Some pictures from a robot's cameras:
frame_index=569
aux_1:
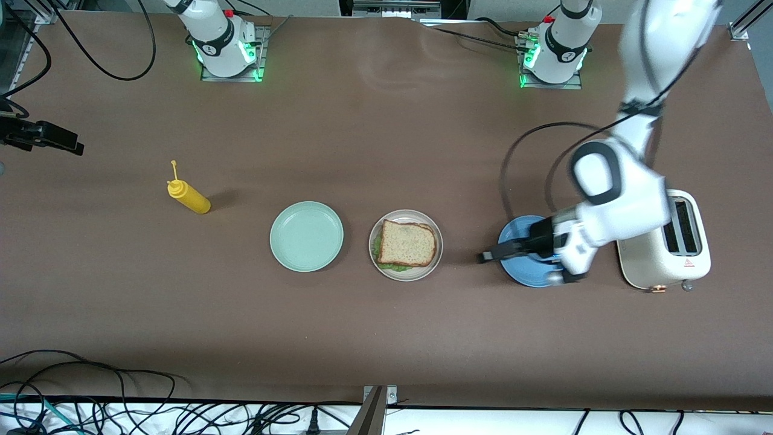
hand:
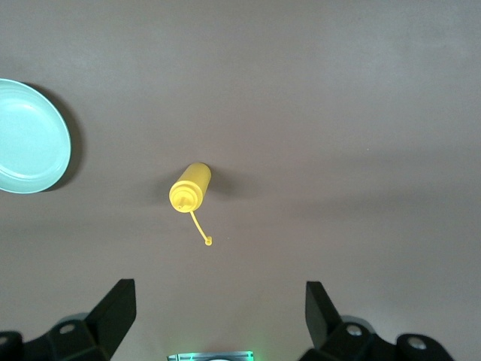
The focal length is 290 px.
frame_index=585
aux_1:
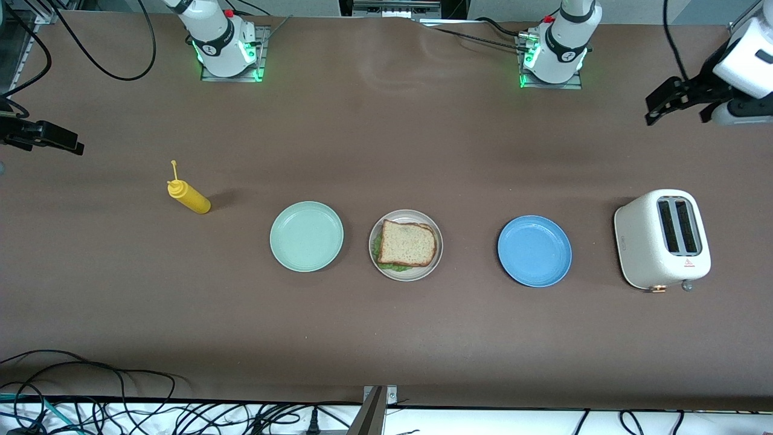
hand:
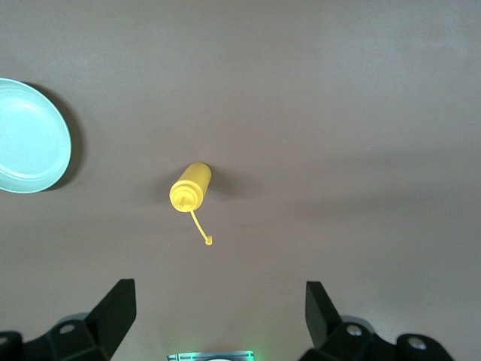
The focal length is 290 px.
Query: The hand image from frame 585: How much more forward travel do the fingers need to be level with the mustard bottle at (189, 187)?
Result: roughly 25 cm
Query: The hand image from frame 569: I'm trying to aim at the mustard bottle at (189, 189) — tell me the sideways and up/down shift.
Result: left: 6 cm and up: 2 cm
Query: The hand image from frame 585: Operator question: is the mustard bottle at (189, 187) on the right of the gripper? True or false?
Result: false
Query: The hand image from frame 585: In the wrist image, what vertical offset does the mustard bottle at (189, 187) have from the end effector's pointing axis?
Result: up: 2 cm
